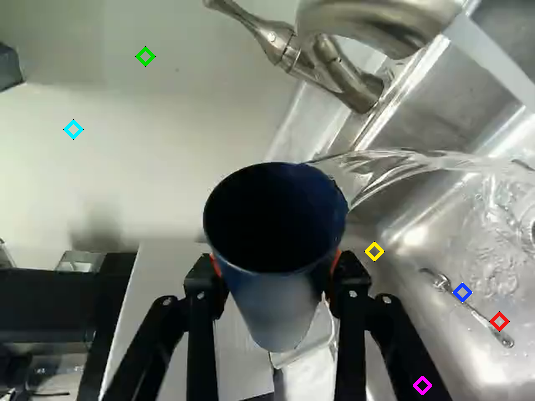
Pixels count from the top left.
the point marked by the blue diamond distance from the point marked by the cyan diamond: 76.4 cm
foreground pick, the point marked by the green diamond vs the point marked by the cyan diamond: The point marked by the green diamond
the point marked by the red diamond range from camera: 29.9 cm
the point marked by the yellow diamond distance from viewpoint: 45.4 cm
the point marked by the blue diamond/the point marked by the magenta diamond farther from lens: The point marked by the blue diamond
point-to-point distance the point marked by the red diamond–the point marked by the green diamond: 70.0 cm
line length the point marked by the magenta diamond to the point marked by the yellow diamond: 41.2 cm
